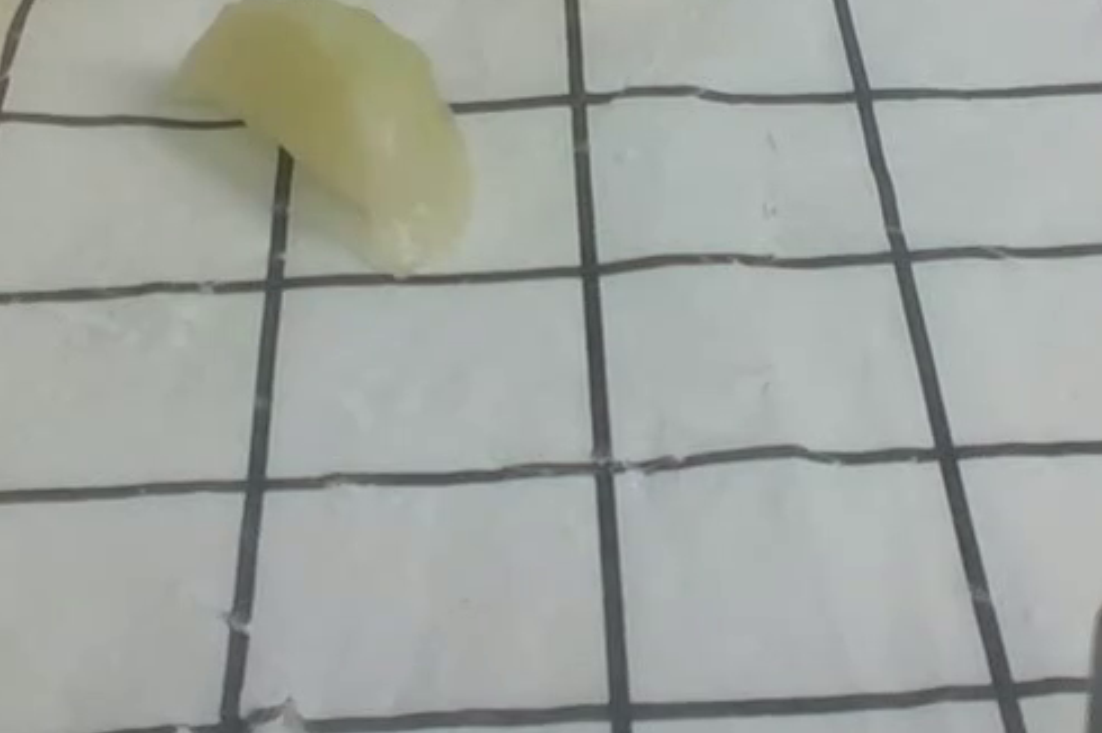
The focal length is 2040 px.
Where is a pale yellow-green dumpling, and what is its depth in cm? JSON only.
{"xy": [300, 59], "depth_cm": 32.1}
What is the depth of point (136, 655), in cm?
26.2
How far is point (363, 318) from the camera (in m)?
0.307
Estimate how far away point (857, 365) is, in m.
0.298
